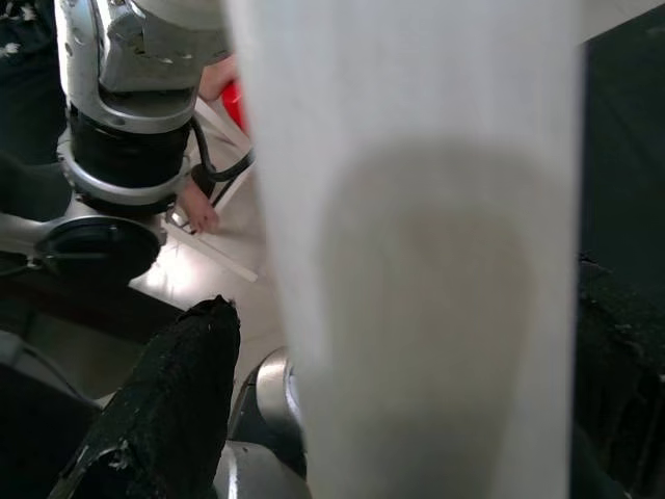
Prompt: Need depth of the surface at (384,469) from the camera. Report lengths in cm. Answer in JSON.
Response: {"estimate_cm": 6.4}

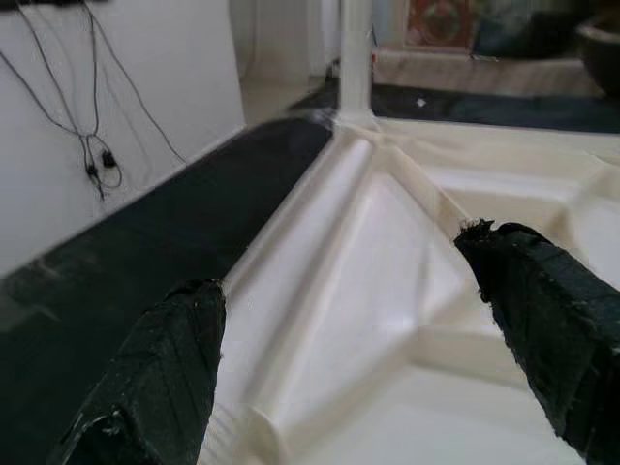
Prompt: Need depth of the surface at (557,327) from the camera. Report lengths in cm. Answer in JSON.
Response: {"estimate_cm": 7.0}

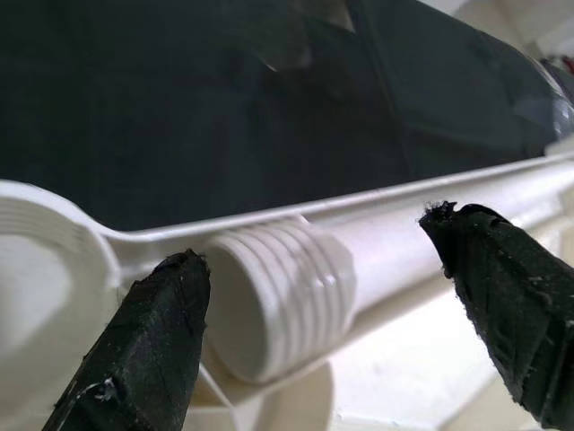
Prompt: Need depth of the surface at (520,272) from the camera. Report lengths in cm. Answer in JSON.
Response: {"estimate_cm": 7.1}

